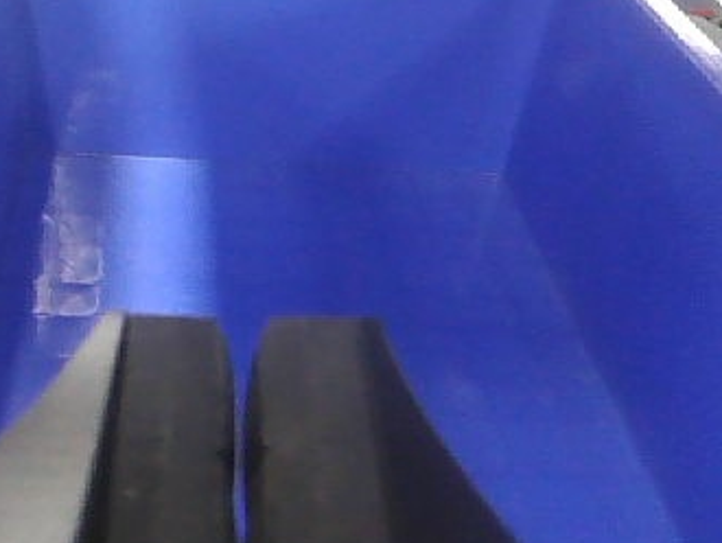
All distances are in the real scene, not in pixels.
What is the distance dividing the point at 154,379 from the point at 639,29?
1.561 ft

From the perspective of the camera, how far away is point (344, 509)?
0.085 metres

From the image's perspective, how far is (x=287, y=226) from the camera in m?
0.624

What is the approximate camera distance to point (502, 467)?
50.6cm

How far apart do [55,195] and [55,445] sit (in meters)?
0.545

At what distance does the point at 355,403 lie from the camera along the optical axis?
0.098m

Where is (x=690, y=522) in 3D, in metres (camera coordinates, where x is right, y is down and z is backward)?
(0.131, 0.100, -0.482)

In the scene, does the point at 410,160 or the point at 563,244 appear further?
the point at 410,160

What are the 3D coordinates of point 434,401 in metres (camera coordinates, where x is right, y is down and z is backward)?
(0.033, 0.060, -0.532)

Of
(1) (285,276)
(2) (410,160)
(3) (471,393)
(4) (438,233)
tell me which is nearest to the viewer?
(3) (471,393)

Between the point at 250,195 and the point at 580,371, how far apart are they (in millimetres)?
210

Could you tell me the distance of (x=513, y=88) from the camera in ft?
2.189

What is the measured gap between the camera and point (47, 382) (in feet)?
1.615

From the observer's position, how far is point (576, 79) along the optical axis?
1.981 ft

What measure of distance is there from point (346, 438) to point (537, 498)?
41.8 centimetres

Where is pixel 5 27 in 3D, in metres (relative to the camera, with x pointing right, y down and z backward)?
(-0.181, -0.124, -0.527)

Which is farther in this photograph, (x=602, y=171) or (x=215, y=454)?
(x=602, y=171)

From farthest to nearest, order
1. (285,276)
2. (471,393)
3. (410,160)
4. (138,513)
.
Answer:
(410,160) → (285,276) → (471,393) → (138,513)

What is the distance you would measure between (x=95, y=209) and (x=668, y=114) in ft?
1.007

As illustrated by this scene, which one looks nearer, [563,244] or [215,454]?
[215,454]

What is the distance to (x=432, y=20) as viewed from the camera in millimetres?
635

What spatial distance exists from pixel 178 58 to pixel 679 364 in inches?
12.47

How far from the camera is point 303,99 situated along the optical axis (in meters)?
0.651
